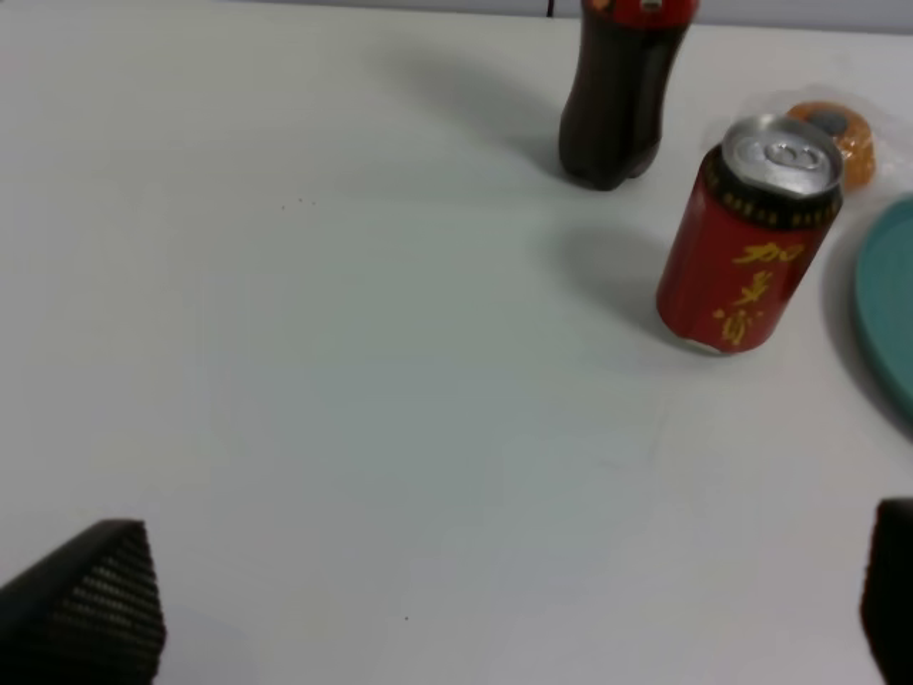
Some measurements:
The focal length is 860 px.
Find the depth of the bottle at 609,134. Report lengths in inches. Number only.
19.3

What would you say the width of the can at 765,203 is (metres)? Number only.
0.060

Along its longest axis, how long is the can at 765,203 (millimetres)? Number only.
120

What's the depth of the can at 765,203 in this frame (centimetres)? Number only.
37.8

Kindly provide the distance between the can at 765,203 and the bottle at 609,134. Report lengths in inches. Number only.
5.3

